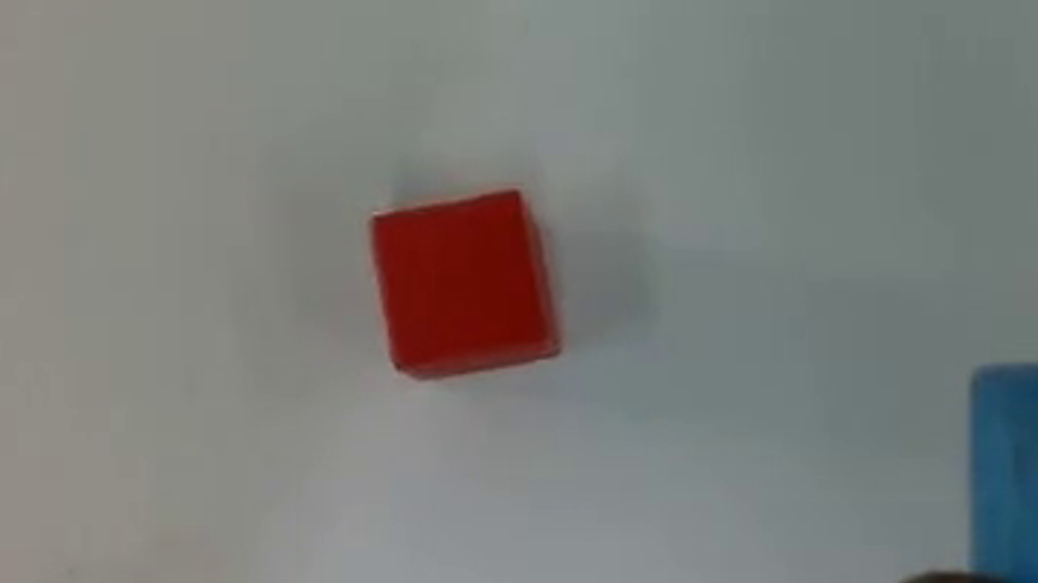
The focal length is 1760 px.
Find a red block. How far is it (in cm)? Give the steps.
Pixel: (465, 294)
Opposite edges: (449, 204), (479, 370)
Size in the image = sqrt((479 - 449)**2 + (370 - 204)**2) = 169 px
Actual size ~ 3.2 cm
Depth = focal length * actual size / size in the image = 1760 * 3.2 / 169 = 33.3 cm
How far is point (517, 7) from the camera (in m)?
0.37
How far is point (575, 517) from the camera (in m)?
0.34
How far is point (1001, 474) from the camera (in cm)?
12.2
